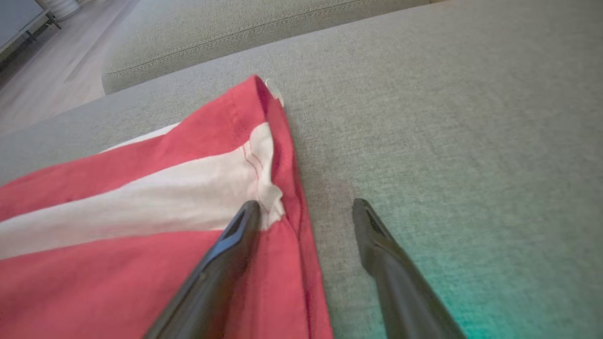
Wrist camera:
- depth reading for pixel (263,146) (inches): 4.1
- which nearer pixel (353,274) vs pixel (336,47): pixel (353,274)
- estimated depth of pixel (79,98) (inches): 43.4
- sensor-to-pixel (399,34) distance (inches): 6.7
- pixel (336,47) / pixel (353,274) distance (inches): 6.5
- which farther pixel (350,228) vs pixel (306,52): pixel (306,52)
